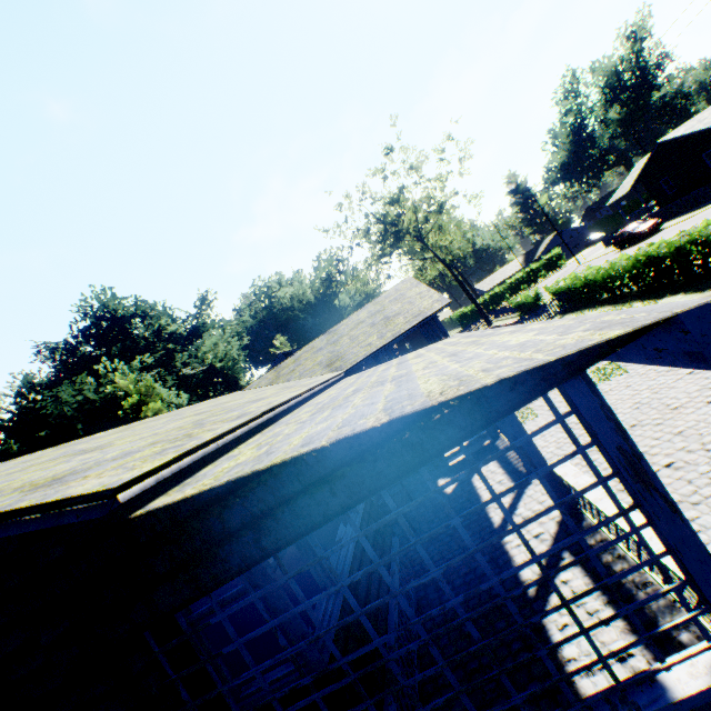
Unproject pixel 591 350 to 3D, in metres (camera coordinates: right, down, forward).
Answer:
(1.40, -0.03, 2.12)

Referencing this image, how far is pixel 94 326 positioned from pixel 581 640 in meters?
52.7

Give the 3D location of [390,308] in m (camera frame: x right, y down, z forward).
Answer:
(1.48, -2.00, 15.05)

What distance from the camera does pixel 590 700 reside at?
2.73 meters

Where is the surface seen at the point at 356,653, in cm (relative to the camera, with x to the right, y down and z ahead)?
(0, 248, 295)

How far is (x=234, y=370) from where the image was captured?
147 ft

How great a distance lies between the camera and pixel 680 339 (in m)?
2.15

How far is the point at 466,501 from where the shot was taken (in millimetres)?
8930

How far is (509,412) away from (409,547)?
1.46 m

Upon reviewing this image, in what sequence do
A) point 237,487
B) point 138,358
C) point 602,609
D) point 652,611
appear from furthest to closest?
1. point 138,358
2. point 602,609
3. point 652,611
4. point 237,487

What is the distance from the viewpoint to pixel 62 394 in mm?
34250

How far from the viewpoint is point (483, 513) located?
7.99m

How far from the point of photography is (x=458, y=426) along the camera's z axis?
223 cm

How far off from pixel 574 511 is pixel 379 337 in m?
8.10

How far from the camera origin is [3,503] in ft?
9.30

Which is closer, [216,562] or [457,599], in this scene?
[216,562]

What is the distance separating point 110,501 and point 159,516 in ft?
1.23

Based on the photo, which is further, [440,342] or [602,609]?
[440,342]

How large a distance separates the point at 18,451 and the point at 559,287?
155 feet

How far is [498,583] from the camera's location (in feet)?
9.18

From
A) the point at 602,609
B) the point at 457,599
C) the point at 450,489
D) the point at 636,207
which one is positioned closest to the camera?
the point at 457,599

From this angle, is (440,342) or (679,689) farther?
(440,342)

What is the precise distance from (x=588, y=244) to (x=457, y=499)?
229ft
